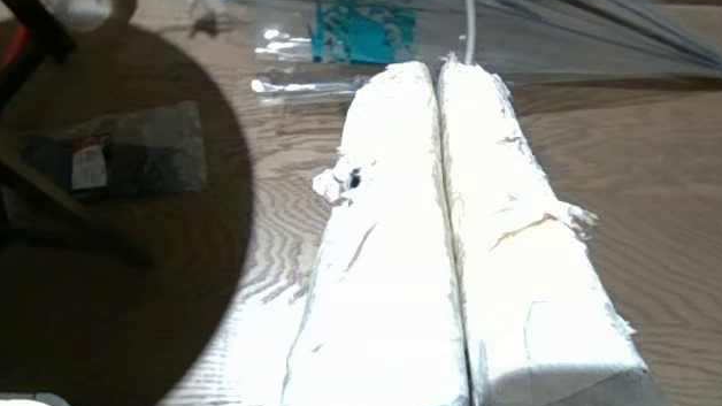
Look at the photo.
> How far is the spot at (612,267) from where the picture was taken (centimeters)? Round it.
76
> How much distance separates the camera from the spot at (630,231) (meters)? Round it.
0.77
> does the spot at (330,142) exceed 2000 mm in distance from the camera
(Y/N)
N
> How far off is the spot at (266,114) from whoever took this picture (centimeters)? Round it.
82
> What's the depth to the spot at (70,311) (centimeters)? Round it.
76
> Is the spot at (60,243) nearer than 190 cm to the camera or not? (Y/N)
Y
